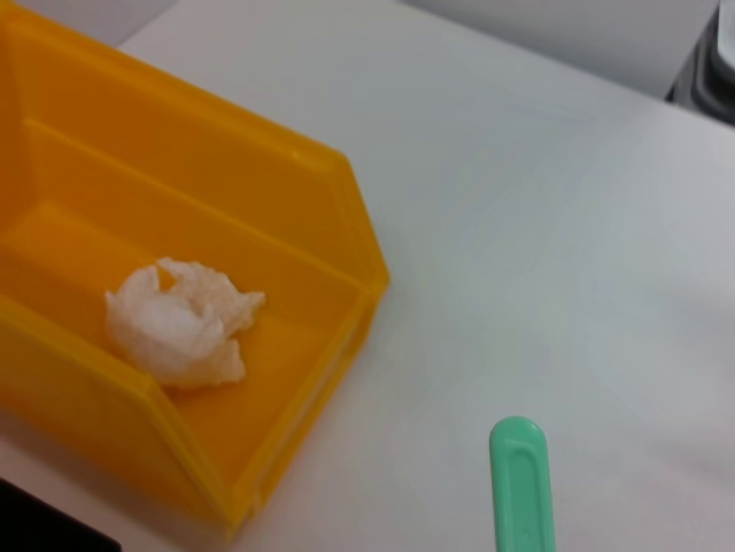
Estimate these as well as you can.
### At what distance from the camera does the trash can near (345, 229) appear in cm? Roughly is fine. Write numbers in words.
thirty-two centimetres

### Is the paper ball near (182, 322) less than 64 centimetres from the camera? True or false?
true

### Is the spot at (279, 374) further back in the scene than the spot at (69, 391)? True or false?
true

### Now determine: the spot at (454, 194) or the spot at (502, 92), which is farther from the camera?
the spot at (502, 92)

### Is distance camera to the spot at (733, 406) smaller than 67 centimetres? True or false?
true

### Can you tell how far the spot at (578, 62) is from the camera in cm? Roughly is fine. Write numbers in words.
sixty-three centimetres

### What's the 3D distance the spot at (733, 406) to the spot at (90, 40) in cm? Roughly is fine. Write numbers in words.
forty centimetres

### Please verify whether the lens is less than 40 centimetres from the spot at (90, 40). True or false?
true

